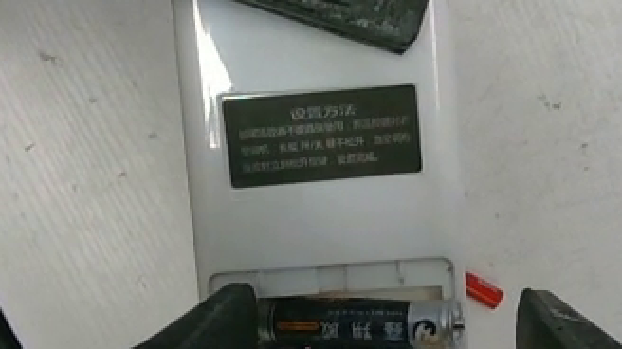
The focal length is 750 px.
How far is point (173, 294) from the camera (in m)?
0.334
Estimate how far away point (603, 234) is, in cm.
36.7
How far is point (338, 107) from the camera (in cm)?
14.0
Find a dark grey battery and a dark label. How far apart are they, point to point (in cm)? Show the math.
Dark grey battery: pixel (291, 321), depth ≈ 14.8 cm
Dark label: pixel (298, 137), depth ≈ 14.1 cm
Difference across the image ≈ 3.6 cm
Depth difference = 14.8 - 14.1 = 0.7 cm
Distance = √(difference across the image² + depth difference²) = √(3.6² + 0.7²) = 3.7 cm
